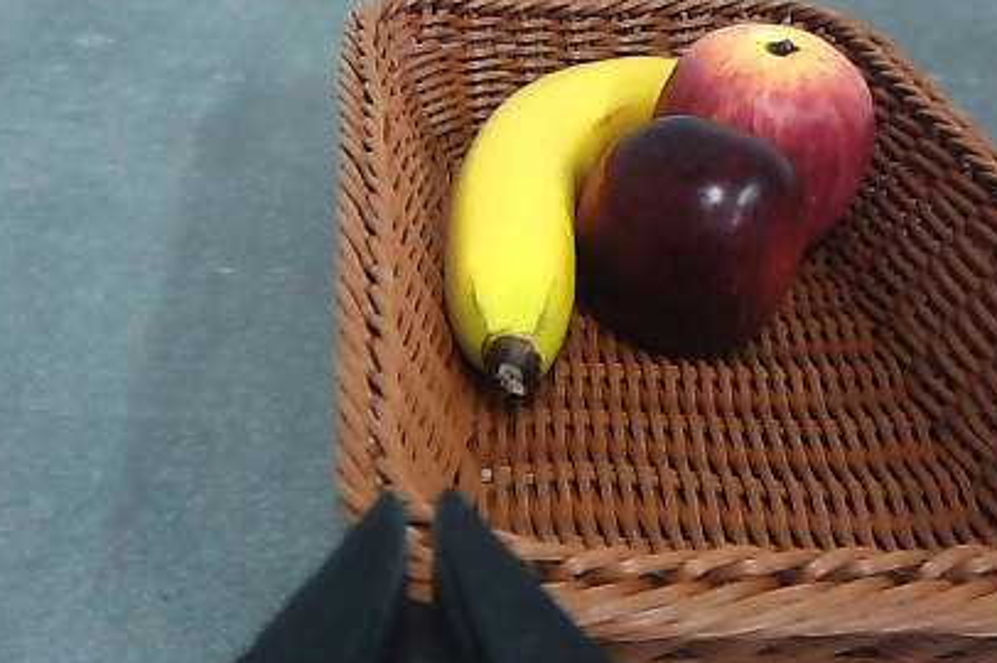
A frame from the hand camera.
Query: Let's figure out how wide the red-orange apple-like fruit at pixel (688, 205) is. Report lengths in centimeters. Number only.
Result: 6
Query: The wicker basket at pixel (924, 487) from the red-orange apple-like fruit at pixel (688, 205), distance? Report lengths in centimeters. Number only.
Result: 9
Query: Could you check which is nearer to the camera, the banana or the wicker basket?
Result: wicker basket
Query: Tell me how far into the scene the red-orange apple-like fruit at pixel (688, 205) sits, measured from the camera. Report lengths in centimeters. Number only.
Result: 30
